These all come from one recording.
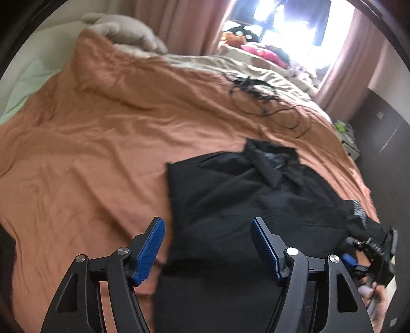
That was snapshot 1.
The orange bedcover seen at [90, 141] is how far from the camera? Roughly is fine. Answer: roughly 291 mm
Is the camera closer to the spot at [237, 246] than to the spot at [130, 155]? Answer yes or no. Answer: yes
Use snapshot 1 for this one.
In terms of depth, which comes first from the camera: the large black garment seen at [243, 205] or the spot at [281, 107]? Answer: the large black garment seen at [243, 205]
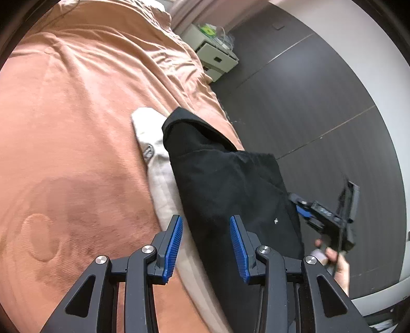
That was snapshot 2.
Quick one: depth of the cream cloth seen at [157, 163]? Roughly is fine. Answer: roughly 201 mm
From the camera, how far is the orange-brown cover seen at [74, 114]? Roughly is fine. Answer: roughly 177 mm
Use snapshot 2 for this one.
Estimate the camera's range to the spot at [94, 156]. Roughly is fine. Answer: roughly 179 mm
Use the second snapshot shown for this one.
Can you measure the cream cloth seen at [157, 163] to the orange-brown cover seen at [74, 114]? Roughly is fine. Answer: roughly 163 mm
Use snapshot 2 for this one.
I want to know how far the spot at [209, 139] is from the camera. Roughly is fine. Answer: roughly 183 mm
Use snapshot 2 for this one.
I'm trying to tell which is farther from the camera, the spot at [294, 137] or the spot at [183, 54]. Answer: the spot at [294, 137]
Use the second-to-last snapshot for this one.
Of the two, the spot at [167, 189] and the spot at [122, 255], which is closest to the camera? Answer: the spot at [122, 255]
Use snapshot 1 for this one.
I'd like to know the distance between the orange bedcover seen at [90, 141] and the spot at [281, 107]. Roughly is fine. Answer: roughly 659 mm
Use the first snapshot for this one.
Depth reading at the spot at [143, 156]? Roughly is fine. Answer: roughly 310 mm
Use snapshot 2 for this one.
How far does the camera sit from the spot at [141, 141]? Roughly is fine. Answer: roughly 209 mm
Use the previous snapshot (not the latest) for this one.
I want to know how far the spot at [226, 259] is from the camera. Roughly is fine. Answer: roughly 203 mm
